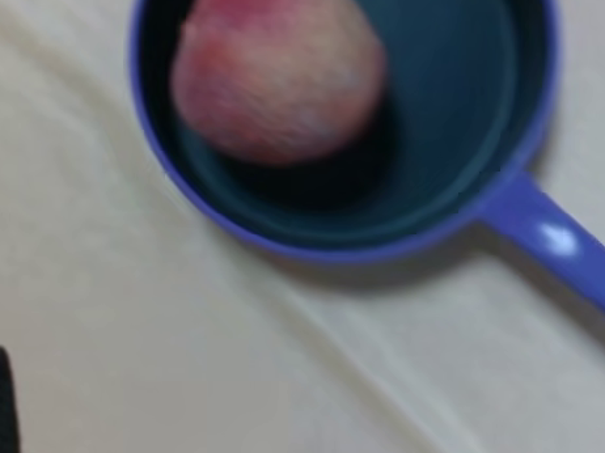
> is the fruit at [275, 56] nearer to camera compared to the surface at [59, 235]
Yes.
> What's the z-distance of the surface at [479, 126] from the camera in inches?
11.8
> what depth is the surface at [570, 253] at
Give it in inches.
10.5
